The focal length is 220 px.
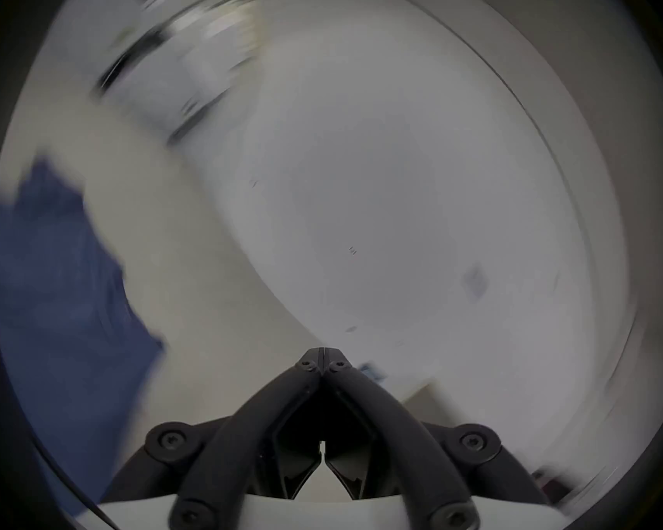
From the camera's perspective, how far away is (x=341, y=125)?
44.12 inches

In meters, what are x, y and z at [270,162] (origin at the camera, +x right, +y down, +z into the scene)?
(-0.348, -0.583, 1.128)

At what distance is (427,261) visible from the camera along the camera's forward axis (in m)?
1.19

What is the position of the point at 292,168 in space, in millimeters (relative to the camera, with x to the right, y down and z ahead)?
(-214, -540, 1135)

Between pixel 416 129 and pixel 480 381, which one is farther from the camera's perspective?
pixel 480 381

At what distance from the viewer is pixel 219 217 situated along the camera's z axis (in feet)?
3.73

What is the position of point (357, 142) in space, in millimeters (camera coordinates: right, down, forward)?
(154, -705, 1132)

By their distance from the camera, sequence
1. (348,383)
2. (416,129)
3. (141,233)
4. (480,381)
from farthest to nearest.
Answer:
(480,381) → (416,129) → (141,233) → (348,383)

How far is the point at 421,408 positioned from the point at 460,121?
1858 millimetres

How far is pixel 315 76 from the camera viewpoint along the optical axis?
1.08 metres

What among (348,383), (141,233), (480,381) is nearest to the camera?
(348,383)

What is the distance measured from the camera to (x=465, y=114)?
1125mm

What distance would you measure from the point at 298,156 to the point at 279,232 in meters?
0.45

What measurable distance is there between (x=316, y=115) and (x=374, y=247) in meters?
0.86

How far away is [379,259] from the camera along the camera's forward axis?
1.18 meters

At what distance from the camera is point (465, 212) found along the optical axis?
3.849 ft

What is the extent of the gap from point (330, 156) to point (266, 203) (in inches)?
17.63

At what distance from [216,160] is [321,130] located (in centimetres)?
65.9

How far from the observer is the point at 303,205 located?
1.15m

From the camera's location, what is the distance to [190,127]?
108.7cm

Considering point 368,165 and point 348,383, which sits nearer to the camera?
point 348,383

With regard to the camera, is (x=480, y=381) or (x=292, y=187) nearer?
(x=292, y=187)

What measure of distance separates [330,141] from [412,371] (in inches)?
57.90
